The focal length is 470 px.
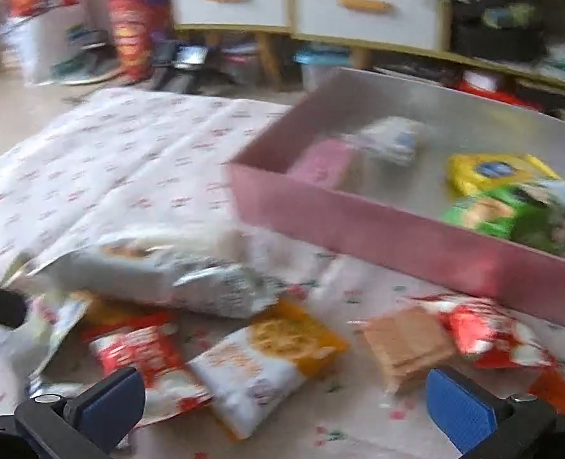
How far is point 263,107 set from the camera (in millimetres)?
475

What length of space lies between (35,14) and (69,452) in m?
1.897

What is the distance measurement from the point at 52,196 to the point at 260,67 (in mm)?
1064

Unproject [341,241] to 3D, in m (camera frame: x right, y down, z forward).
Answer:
(0.037, 0.007, 0.291)

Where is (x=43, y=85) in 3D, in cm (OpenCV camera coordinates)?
(-98.2, -60.5, 170.8)

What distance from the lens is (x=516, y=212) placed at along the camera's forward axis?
0.247 m

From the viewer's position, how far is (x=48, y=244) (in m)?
0.326

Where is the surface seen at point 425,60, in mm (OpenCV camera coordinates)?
(355, -426, 1090)

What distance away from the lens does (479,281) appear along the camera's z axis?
0.256m

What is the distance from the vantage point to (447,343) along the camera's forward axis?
21.8 cm

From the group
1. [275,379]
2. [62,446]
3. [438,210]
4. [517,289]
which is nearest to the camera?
[62,446]

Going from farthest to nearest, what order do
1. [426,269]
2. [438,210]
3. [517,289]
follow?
[438,210] → [426,269] → [517,289]

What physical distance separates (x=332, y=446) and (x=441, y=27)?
1.027 metres

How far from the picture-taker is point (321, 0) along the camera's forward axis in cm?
107.6

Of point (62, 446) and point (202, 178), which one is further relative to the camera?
point (202, 178)

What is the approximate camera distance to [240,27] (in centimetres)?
123.0

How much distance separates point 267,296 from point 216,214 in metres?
0.114

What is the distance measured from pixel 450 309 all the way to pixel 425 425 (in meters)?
0.064

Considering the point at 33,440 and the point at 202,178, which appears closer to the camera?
the point at 33,440

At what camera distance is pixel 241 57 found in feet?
4.358

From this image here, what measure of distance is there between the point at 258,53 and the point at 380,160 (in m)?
1.033

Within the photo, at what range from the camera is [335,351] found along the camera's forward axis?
0.227 meters
